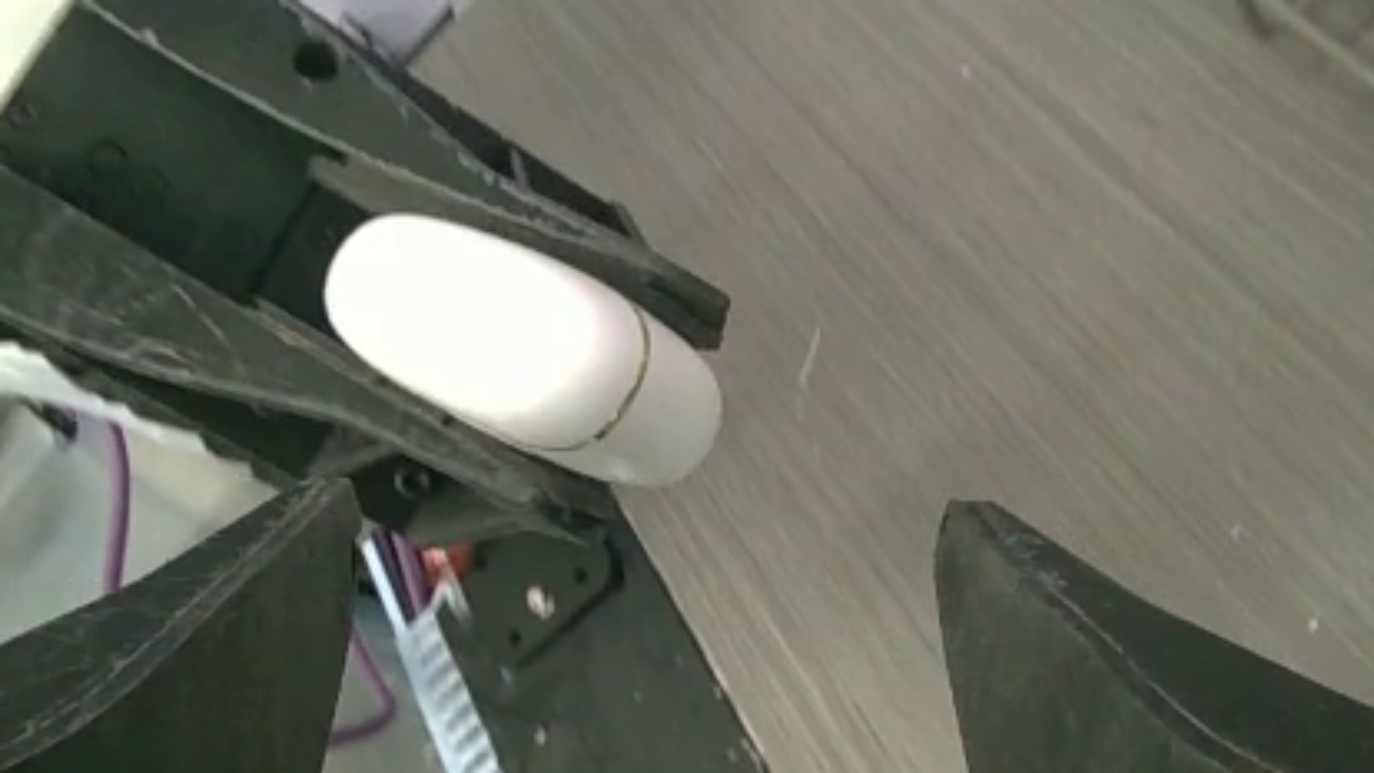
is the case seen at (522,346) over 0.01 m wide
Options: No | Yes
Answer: Yes
